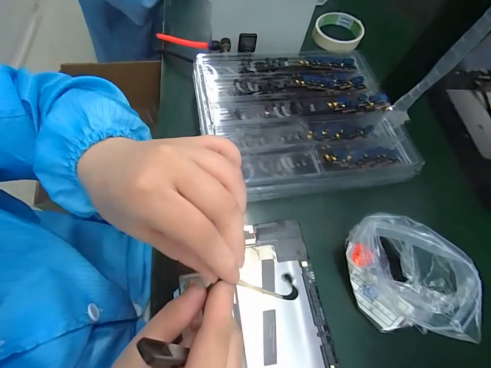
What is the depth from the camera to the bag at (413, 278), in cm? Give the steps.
Edges: (349, 279), (480, 279)
Real size parallel to the image plane ≈ 13.7 cm
Apparent size = 480 - 349 = 131 px
Focal length ≈ 250 px
Distance from the camera = focal length × real size / apparent size = 250 × 13.7 / 131 = 26.1 cm
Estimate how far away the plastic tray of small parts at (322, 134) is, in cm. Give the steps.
Edges: (197, 116), (407, 116)
Real size parallel to the image plane ≈ 30.2 cm
Apparent size = 407 - 197 = 210 px
Distance from the camera = focal length × real size / apparent size = 250 × 30.2 / 210 = 36.0 cm
